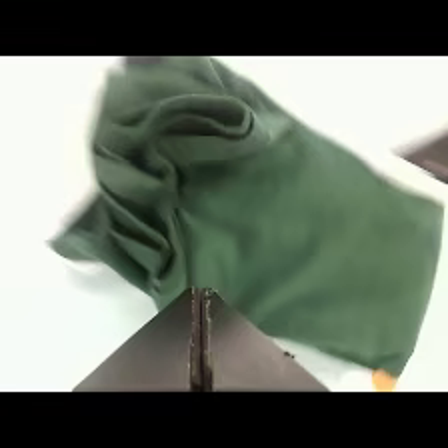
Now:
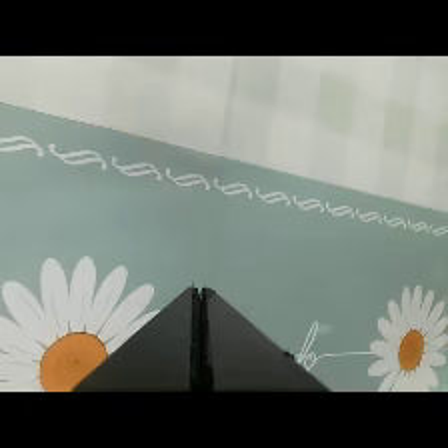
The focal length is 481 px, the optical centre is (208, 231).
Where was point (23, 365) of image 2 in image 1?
out of view
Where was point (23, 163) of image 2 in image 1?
out of view
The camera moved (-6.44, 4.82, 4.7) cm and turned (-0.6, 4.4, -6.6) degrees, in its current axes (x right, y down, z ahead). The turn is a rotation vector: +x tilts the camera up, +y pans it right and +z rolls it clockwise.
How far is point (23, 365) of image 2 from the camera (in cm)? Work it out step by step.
Match in image 1: out of view, so can't triangulate
Estimated depth: about 24.7 cm
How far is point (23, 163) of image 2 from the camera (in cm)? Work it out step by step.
Match in image 1: out of view, so can't triangulate
Estimated depth: about 24.2 cm
